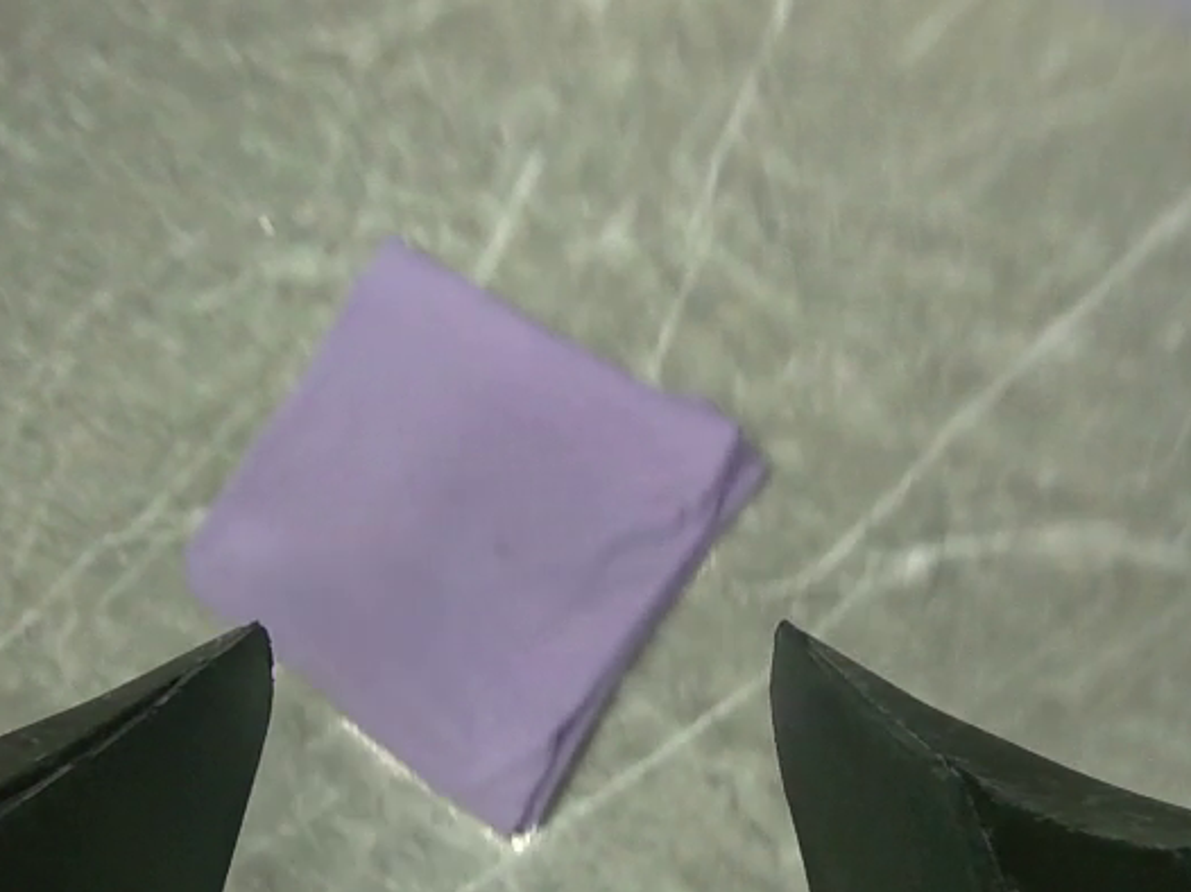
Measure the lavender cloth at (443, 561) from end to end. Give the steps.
Physical span ≈ 22.1 cm
Edges: (345, 713), (580, 350)
Span in the image = √((580 - 345)² + (713 - 350)²) = 432 px
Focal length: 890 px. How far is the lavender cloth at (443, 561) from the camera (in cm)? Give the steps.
Distance = focal length · physical span / span in the image = 890 · 22.1 / 432 = 45.5 cm
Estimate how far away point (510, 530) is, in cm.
43.3
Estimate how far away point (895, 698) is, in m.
0.111
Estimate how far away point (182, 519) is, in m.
0.514
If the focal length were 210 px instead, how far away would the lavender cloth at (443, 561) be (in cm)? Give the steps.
Distance = focal length · physical span / span in the image = 210 · 22.1 / 432 = 10.7 cm
